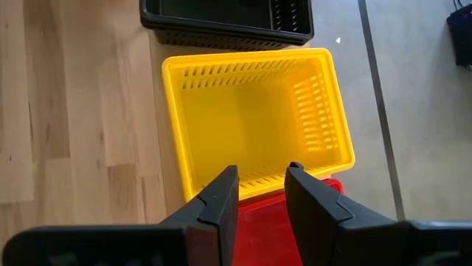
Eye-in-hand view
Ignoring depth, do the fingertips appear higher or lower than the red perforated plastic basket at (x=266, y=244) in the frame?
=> higher
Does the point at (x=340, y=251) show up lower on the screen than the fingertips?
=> yes
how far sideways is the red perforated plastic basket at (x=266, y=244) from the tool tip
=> right by 1.8 centimeters
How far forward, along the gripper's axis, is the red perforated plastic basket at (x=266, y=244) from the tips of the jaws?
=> 10.1 centimeters
